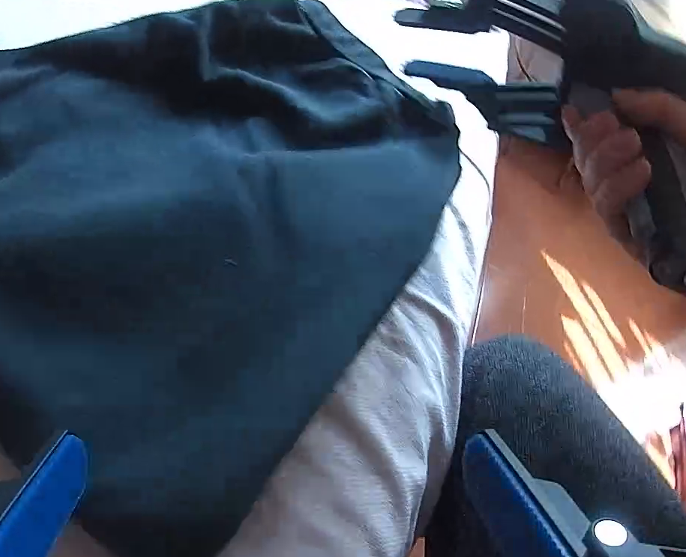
So how far away from us is the dark navy pants near (153,210) in this picture? A rough figure will do. Don't use digits.
=> One hundred forty-eight millimetres.
Work out whether the wooden floor near (558,284) or the point at (399,375) is the more distant one.
=> The wooden floor near (558,284).
What is the depth value of the point at (443,322)? A rough figure will do. Don't use digits.
=> Two hundred fifty-two millimetres.
